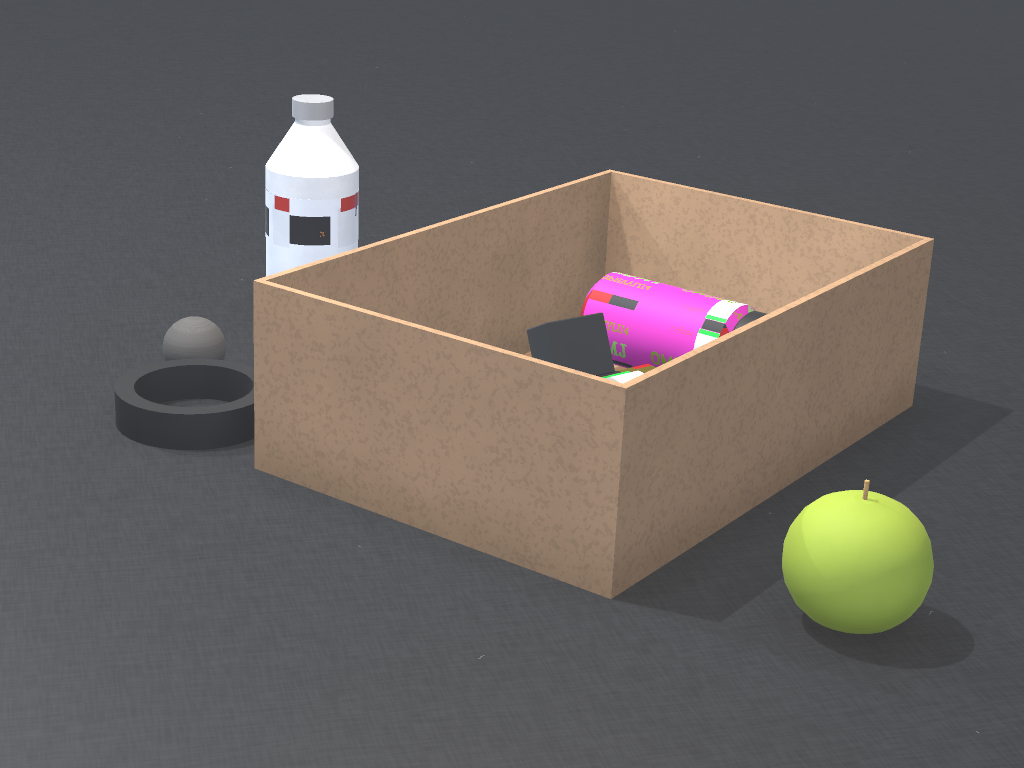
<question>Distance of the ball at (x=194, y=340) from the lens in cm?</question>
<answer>Relative to the camera, the ball at (x=194, y=340) sits at a depth of 121.4 centimetres.</answer>
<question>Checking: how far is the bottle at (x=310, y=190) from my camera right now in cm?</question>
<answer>The bottle at (x=310, y=190) appears at a camera distance of 131.0 centimetres.</answer>
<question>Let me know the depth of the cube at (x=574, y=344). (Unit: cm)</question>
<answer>The range from the camera to the cube at (x=574, y=344) is 114.3 centimetres.</answer>
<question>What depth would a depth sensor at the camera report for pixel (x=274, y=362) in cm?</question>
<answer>The estimated depth of pixel (x=274, y=362) from the camera is 106.7 centimetres.</answer>
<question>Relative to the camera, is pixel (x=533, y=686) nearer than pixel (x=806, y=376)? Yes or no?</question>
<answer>Yes</answer>
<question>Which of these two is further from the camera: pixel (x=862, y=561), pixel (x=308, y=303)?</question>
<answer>Between pixel (x=862, y=561) and pixel (x=308, y=303), the greater distance from the camera belongs to pixel (x=308, y=303).</answer>
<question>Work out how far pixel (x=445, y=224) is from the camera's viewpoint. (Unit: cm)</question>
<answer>The z-distance from the camera to pixel (x=445, y=224) is 119.1 centimetres.</answer>
